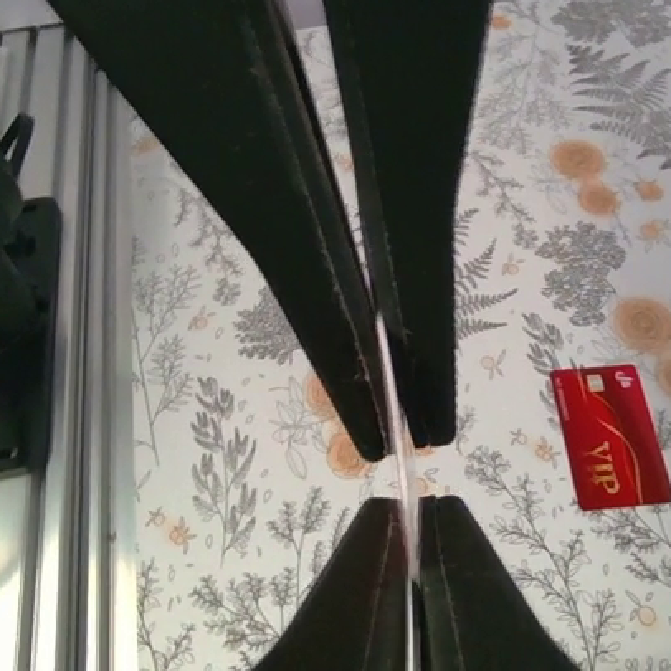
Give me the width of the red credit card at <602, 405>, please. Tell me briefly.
Looks like 54 mm.
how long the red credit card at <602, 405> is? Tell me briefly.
Roughly 83 mm.
